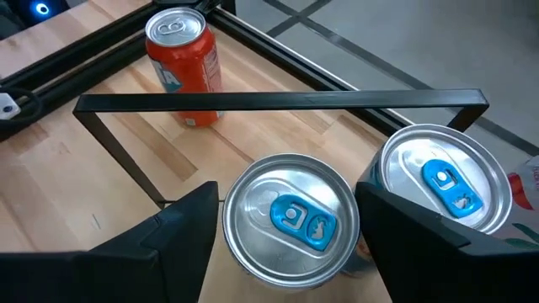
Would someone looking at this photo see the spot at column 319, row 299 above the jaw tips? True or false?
false
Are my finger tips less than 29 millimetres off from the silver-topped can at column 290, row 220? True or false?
true
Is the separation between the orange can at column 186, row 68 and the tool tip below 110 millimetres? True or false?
false
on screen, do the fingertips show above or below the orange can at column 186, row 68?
below
